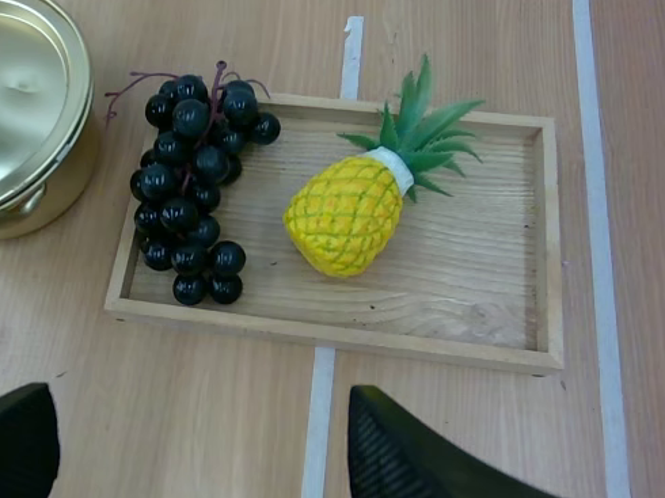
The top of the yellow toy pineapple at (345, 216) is 2.7in above the table.
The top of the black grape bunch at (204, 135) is 2.8in above the table.
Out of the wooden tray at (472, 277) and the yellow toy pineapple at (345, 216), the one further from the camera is the wooden tray.
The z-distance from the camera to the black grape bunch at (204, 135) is 12.3in.
